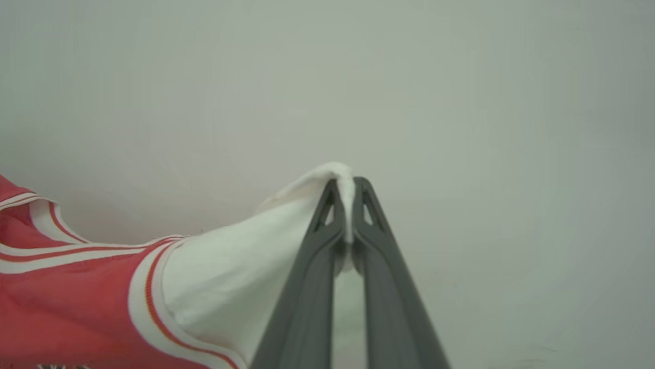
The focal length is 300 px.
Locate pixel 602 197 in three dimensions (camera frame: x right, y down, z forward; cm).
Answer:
(33.1, 1.6, 33.0)

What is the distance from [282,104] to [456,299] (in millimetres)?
318

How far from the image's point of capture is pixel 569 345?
0.389 m

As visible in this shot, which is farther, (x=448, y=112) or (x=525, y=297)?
(x=525, y=297)

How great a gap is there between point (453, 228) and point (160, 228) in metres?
0.345

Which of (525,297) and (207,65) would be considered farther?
(525,297)

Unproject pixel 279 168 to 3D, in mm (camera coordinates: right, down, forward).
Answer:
(-53, -18, 335)

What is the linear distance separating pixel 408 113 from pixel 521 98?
4.95 inches

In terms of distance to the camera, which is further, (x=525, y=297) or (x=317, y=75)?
(x=525, y=297)

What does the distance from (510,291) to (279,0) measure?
437mm

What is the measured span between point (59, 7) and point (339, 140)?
0.337 metres

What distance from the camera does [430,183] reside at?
33.6cm

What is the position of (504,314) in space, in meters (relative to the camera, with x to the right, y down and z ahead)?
(0.230, 0.169, 0.377)

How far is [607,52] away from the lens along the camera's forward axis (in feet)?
0.900

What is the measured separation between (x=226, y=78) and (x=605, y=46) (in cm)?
39.6

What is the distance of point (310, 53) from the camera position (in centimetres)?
30.4

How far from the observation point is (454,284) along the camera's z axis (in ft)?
1.206

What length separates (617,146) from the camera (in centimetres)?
30.3

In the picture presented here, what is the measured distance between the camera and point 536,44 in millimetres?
285

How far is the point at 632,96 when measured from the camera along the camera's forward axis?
0.932 ft

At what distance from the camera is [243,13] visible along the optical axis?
1.010 feet
